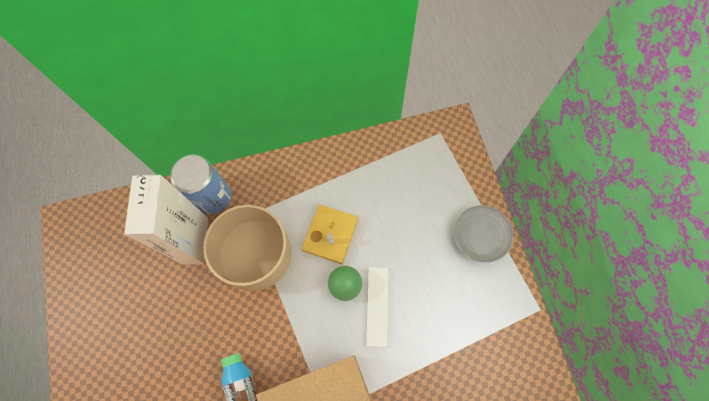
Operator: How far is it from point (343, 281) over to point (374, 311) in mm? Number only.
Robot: 80
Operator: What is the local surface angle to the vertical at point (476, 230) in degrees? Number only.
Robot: 90
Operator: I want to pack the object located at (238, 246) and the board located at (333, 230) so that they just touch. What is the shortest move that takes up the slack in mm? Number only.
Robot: 18
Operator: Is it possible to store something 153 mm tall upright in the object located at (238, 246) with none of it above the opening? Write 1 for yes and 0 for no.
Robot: 0
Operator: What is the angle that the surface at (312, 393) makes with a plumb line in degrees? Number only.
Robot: 90
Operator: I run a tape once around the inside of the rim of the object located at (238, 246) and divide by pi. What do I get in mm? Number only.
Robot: 122
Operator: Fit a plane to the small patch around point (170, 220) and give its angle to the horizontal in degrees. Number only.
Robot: 90
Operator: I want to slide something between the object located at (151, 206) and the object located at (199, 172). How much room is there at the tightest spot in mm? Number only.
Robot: 7
